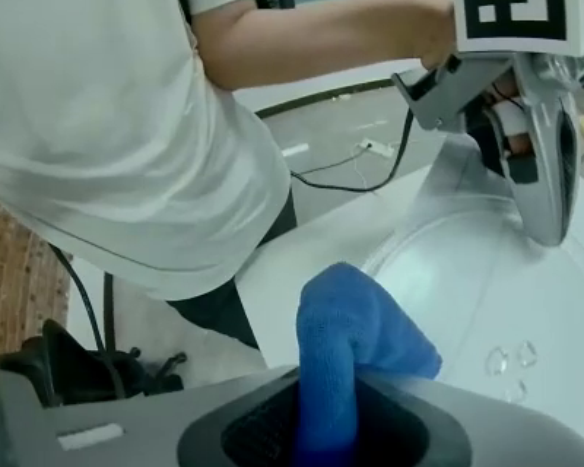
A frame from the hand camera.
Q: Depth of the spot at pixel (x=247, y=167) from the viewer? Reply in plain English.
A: I'd say 12.6 inches.
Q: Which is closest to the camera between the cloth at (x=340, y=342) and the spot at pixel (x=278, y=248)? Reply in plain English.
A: the cloth at (x=340, y=342)
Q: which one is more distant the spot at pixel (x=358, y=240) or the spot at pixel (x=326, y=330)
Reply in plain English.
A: The spot at pixel (x=358, y=240) is the more distant one.
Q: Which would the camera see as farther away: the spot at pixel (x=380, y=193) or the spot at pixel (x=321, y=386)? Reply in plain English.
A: Probably the spot at pixel (x=380, y=193).
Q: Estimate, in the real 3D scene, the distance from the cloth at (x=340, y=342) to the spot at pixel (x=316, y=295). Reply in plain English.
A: Around 1.0 inches, point to point.
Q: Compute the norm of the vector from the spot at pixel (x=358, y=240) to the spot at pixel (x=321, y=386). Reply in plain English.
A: Roughly 14.3 inches in a straight line.
